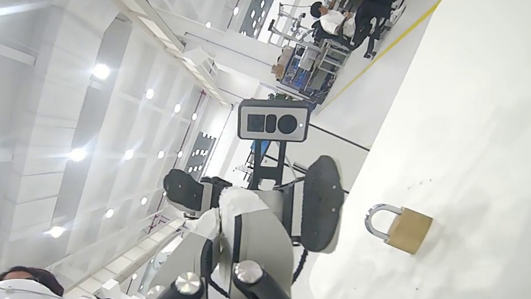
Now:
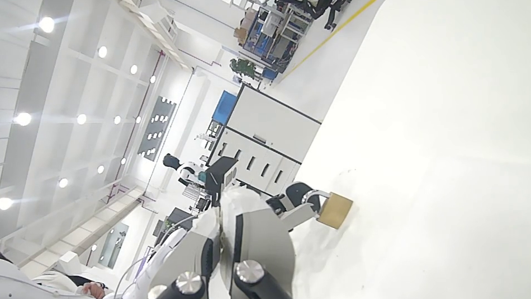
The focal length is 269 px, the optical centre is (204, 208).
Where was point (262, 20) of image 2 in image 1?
[299, 55]
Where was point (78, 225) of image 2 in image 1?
[121, 254]
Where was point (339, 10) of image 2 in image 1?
[378, 38]
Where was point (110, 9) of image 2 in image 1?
[157, 56]
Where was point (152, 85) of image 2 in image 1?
[193, 122]
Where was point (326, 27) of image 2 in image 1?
[366, 56]
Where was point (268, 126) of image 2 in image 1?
[311, 155]
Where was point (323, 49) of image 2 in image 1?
[363, 78]
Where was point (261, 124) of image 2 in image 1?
[301, 152]
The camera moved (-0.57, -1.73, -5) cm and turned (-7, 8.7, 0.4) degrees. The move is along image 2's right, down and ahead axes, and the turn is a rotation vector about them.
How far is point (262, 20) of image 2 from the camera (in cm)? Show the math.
In image 1: (299, 55)
Lens distortion: small
Corrected for the turn = (299, 55) rotated by (7, -8.7, -0.4) degrees = (260, 15)
Disparity in y = 15 - 20 = -5 px, too small to triangulate
Estimated depth ≈ 521.0 cm
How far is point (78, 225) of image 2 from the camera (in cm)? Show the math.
In image 1: (121, 254)
Lens distortion: small
Corrected for the turn = (121, 254) rotated by (7, -8.7, -0.4) degrees = (75, 223)
Disparity in x = 75 - 78 = -3 px, too small to triangulate
Estimated depth ≈ 612.5 cm
